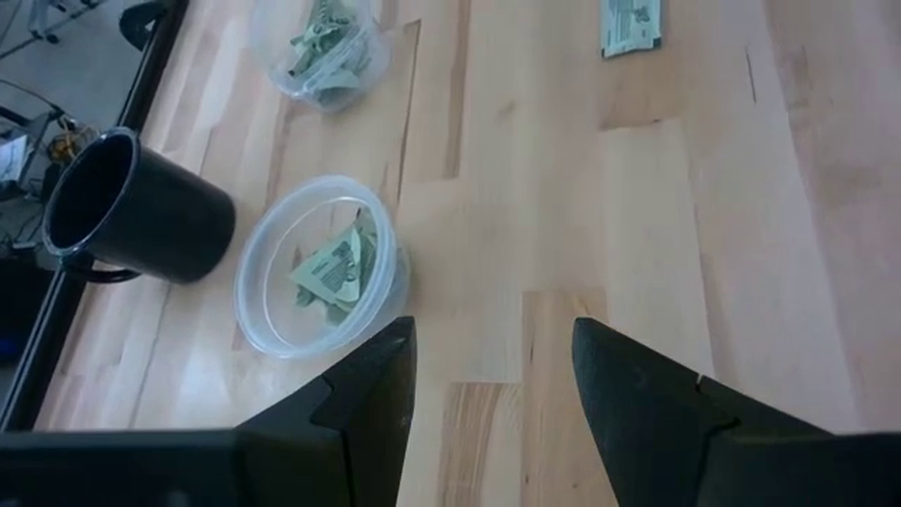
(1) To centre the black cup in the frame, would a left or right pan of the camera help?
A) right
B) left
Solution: B) left
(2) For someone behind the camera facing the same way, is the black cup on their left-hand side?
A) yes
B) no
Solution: A) yes
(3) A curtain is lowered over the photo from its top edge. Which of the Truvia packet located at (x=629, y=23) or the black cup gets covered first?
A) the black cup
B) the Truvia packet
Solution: B) the Truvia packet
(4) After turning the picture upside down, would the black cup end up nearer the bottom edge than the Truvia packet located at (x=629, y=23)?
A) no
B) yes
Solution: A) no
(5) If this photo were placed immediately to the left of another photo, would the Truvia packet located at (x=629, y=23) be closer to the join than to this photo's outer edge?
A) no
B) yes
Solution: B) yes
